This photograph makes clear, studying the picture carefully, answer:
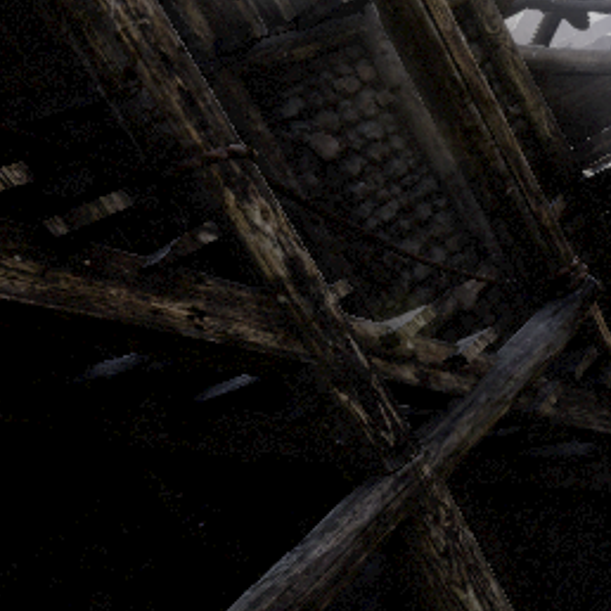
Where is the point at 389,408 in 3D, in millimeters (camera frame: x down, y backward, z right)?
(515, -3675, 423)

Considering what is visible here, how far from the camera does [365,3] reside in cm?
813

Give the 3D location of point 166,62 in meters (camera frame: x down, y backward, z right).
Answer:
(-0.99, -3.50, -0.56)

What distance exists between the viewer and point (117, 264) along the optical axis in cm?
312

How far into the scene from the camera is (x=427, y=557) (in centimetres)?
362

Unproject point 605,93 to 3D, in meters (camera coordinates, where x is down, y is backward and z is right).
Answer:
(-3.40, -12.76, 4.96)

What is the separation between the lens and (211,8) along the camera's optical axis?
711 centimetres

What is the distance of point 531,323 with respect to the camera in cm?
491

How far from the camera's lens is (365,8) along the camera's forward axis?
27.2 ft

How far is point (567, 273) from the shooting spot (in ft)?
17.0

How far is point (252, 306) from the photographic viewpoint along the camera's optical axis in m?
3.46

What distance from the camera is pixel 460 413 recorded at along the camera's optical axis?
406cm

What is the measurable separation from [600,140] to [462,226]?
19.4 feet
